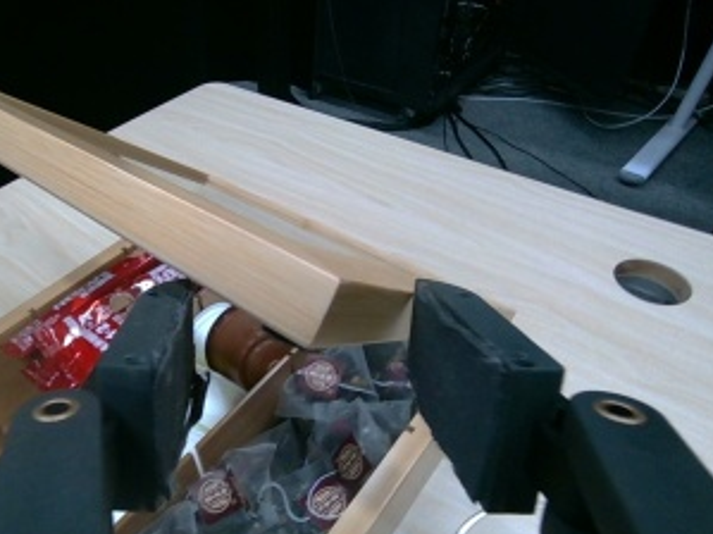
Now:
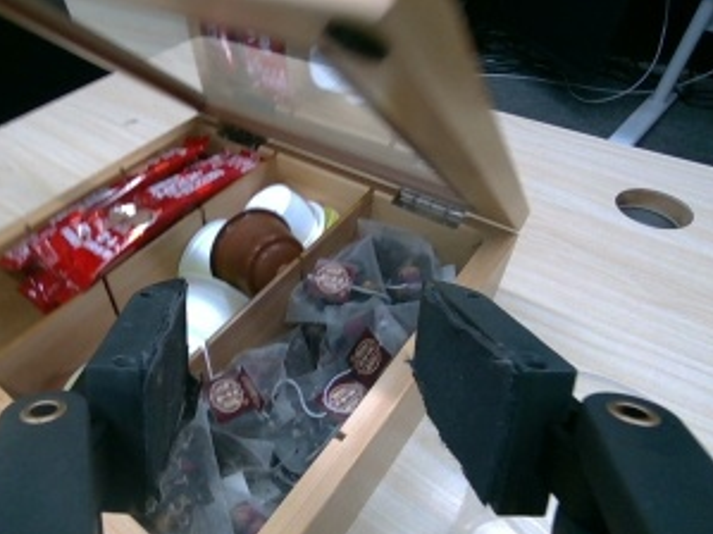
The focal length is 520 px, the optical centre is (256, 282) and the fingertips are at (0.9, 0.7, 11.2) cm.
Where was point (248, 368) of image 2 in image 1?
[236, 468]
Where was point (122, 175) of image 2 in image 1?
[124, 256]
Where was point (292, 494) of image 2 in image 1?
out of view
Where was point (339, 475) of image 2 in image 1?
out of view
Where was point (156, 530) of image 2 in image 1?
out of view
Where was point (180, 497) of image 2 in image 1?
out of view
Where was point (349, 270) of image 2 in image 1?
[337, 368]
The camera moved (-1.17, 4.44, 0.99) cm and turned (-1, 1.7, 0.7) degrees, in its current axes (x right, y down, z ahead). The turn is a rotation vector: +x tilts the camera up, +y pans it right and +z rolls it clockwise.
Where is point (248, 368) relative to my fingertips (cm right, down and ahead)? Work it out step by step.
In image 1: (236, 468)
Lens distortion: small
Corrected for the turn = (236, 468) rotated by (1, -1.7, -0.7) degrees = (223, 458)
Disparity in y = 458 - 368 = 90 px
Pixels from centre = 458 - 282 = 176 px
Depth = (focal length * move down - pixels from centre * move ahead) / disparity = (520 * 4.44 - 176 * 0.99) / 90 = (2308.8 - 174.24) / 90 = 2134.56 / 90 = 23.7 cm
Right of the camera = (x - centre x) * depth / focal length = (248 - 256) * 23.7 / 520 = -0.4 cm
Down from the camera = (y - centre y) * depth / focal length = (368 - 282) * 23.7 / 520 = 3.9 cm
From the fingertips = (right, down, depth) - fingertips = (-0.4, 3.9, 23.7) - (0.9, 0.7, 11.2) = (-1.3, 3.2, 12.5) cm
Is that point where the fingertips would close? no
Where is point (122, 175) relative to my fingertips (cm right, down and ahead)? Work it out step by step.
In image 1: (124, 256)
Lens distortion: small
Corrected for the turn = (124, 256) rotated by (1, -1.7, -0.7) degrees = (107, 248)
Disparity in y = 248 - 175 = 73 px
Pixels from centre = 248 - 282 = -34 px
Depth = (focal length * move down - pixels from centre * move ahead) / disparity = (520 * 4.44 - (-34) * 0.99) / 73 = (2308.8 - (-33.66)) / 73 = 2342.46 / 73 = 32.1 cm
Right of the camera = (x - centre x) * depth / focal length = (122 - 256) * 32.1 / 520 = -8.3 cm
Down from the camera = (y - centre y) * depth / focal length = (175 - 282) * 32.1 / 520 = -6.6 cm
From the fingertips = (right, down, depth) - fingertips = (-8.3, -6.6, 32.1) - (0.9, 0.7, 11.2) = (-9.2, -7.3, 20.9) cm
Is that point where the fingertips would close? no
